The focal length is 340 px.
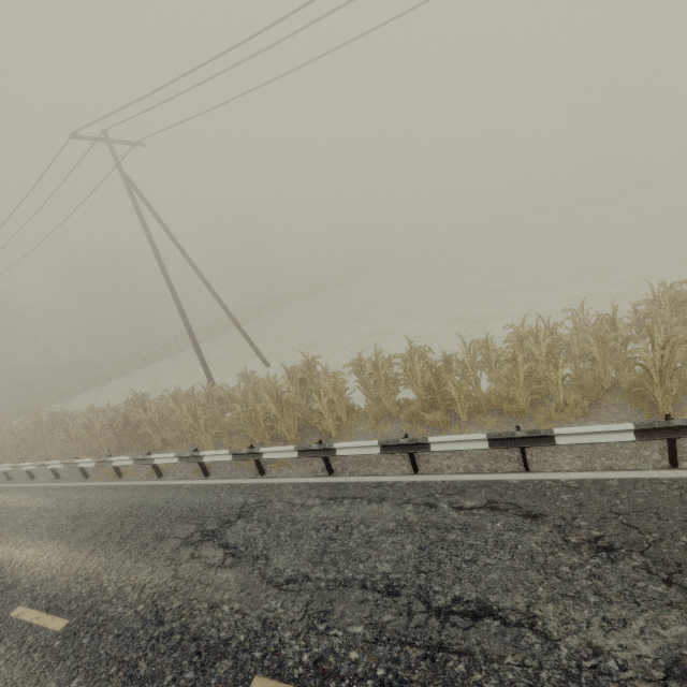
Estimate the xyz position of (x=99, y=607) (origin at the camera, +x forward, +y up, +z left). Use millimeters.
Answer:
(5945, -4561, 4227)

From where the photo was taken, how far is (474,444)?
6.04 metres

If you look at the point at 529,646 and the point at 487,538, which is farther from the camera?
the point at 487,538

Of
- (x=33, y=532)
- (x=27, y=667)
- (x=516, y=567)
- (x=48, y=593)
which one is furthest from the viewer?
(x=33, y=532)

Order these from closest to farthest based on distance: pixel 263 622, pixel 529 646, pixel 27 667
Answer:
pixel 529 646 < pixel 263 622 < pixel 27 667

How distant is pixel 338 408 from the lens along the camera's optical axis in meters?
10.0

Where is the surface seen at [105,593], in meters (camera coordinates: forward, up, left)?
(6.22, -4.52, 4.30)

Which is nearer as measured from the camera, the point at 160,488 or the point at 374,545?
the point at 374,545

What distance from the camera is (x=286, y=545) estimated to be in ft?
19.5

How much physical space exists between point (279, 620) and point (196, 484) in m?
5.34

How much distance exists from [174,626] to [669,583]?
6398 mm

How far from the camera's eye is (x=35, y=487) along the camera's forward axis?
1257 centimetres

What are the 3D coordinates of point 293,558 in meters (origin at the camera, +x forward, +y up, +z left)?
(5.62, -3.52, 0.82)

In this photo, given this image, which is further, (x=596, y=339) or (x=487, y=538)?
(x=596, y=339)

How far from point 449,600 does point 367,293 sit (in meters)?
35.0

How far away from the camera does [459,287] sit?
26562 mm

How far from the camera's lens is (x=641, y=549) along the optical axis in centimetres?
412

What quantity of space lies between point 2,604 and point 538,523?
1007 cm

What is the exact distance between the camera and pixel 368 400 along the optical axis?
11.7 m

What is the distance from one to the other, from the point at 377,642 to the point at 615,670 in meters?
2.34
